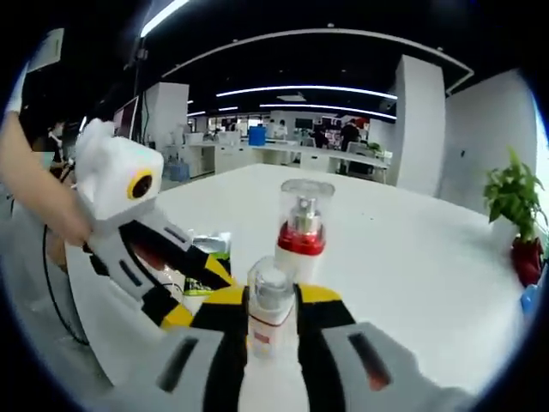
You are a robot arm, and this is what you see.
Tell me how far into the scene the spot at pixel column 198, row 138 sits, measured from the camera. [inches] About 133.9 in.
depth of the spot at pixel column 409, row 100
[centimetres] The camera is 159.2 cm from the spot at pixel column 409, row 100.
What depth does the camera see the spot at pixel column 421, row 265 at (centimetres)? Depth: 26.0 cm.
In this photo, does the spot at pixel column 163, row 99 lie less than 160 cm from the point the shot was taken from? nope
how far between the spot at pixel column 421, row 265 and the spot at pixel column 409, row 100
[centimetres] The distance is about 256.3 cm.
